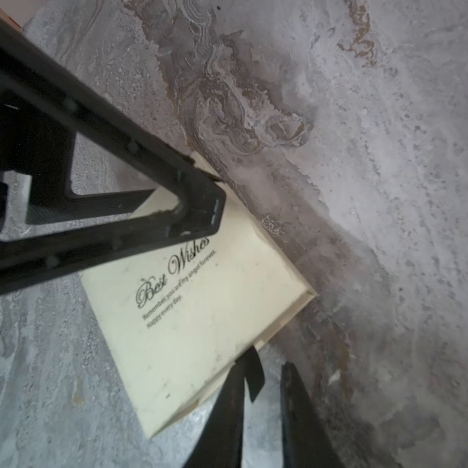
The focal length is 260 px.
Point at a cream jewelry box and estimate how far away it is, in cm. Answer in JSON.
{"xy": [196, 325], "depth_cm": 10.8}
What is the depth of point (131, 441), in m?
0.130
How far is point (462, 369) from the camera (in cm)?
10.1
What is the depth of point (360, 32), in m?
0.155
